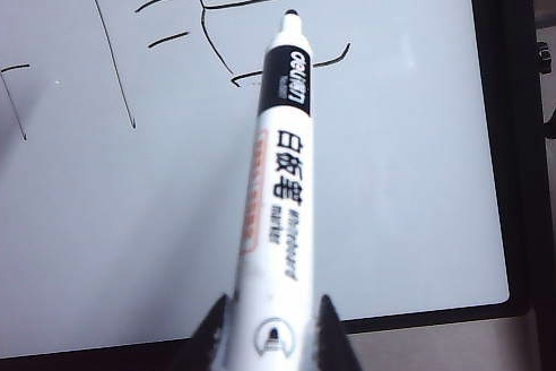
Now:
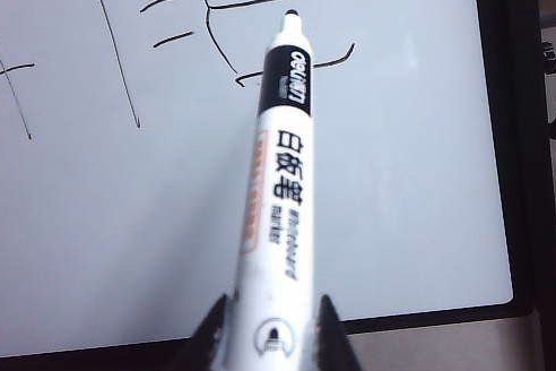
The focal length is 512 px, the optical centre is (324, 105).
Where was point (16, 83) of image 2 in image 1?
[11, 83]
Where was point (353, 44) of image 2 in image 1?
[348, 44]
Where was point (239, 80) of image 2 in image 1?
[234, 81]
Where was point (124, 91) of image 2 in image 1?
[120, 91]
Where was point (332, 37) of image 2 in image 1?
[329, 37]
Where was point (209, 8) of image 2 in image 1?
[204, 8]
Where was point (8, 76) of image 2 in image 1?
[3, 77]
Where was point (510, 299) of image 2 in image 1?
[506, 298]
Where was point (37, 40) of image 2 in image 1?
[33, 40]
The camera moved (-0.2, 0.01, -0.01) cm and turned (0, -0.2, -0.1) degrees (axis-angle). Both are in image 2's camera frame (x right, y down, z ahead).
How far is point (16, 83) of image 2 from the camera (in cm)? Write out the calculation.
Same point in image 1: (11, 83)
Lens distortion: small
With the camera's turn undone = (11, 83) rotated by (0, 0.2, 0.1) degrees = (13, 83)
Parallax in x = 13 - 16 = -3 px, too small to triangulate
Estimated depth ≈ 41.3 cm
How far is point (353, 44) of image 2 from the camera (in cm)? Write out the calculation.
Same point in image 1: (348, 44)
Lens distortion: small
With the camera's turn undone = (348, 44) rotated by (0, 0.2, 0.1) degrees = (350, 44)
Parallax in x = 350 - 353 = -3 px, too small to triangulate
Estimated depth ≈ 38.2 cm
